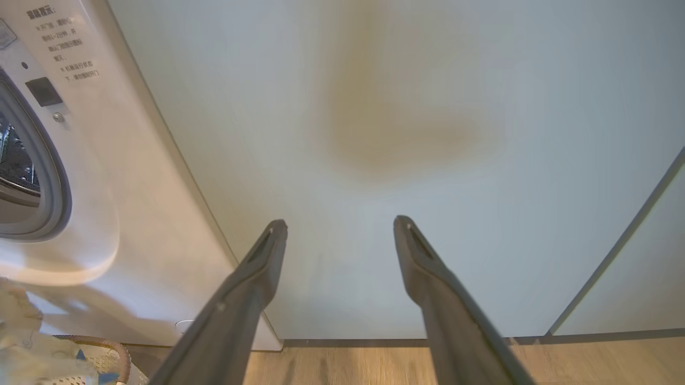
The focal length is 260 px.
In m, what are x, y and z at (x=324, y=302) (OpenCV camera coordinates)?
(-0.022, 0.146, 0.343)

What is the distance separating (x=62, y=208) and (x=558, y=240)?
0.54m

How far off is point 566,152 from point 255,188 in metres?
0.26

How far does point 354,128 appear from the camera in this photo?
19.6cm

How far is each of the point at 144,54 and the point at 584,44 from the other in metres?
0.28

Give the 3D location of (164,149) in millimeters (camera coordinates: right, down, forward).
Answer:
(-144, -34, 211)

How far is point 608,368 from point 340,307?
1.535 ft

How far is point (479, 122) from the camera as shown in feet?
0.62

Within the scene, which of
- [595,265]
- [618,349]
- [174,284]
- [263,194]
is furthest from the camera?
[618,349]

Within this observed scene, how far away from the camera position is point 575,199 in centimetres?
22.8

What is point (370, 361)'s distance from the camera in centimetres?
45.7

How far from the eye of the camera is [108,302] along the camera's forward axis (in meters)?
0.38

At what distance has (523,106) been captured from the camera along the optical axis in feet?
0.59

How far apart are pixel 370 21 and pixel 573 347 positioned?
0.61 meters

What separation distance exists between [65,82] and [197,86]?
0.326ft

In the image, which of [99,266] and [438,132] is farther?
[99,266]

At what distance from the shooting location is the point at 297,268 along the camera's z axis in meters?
0.30

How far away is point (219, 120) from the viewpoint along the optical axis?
195 mm

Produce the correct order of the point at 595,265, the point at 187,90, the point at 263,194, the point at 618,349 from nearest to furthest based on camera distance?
1. the point at 187,90
2. the point at 263,194
3. the point at 595,265
4. the point at 618,349

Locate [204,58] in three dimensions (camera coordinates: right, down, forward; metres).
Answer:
(-0.090, -0.088, 0.170)

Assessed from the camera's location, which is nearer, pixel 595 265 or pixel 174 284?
pixel 595 265

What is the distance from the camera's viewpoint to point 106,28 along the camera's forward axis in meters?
0.16

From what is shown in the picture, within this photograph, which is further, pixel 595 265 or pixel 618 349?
pixel 618 349
